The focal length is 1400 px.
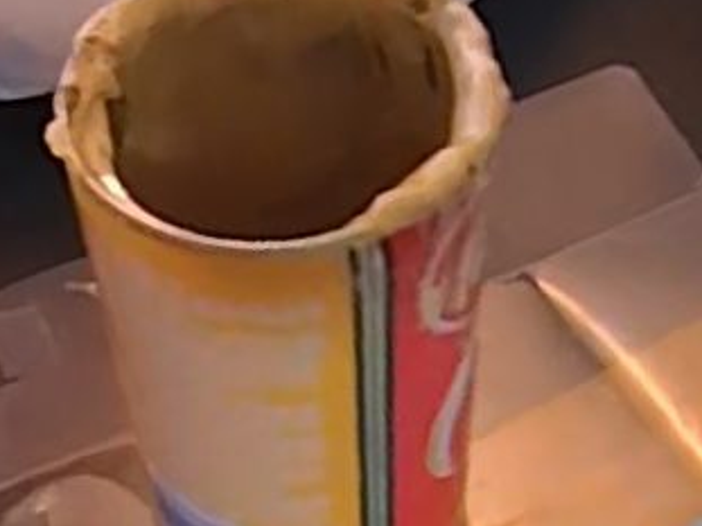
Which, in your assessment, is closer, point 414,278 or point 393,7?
point 414,278

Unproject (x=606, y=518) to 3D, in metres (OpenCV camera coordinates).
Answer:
(0.052, 0.052, 0.286)

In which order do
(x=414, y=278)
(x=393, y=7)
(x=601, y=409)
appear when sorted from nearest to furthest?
1. (x=414, y=278)
2. (x=393, y=7)
3. (x=601, y=409)

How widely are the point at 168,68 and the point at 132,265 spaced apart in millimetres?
45

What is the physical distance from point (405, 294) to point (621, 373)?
0.127m

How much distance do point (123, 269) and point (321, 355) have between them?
30 mm

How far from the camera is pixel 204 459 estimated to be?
223 mm

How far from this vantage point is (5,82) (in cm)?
34.7

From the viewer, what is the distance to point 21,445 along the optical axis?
11.77 inches

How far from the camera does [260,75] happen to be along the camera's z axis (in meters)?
0.226

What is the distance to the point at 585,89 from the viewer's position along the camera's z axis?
35.4 centimetres

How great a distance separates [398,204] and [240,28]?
5.2 centimetres

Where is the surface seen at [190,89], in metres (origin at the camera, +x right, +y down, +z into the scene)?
(-0.026, -0.028, 0.226)

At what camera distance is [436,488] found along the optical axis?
0.809ft

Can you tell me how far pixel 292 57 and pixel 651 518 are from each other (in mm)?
127

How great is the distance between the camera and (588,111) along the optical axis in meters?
0.350

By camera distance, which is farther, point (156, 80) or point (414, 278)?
point (156, 80)

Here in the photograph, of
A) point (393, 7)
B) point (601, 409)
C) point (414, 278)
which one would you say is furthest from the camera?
point (601, 409)

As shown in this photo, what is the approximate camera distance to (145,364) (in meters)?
0.210

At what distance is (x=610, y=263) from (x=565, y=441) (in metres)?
0.052

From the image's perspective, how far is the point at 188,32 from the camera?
21.7cm

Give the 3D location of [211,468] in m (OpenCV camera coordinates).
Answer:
(-0.023, 0.033, 0.224)
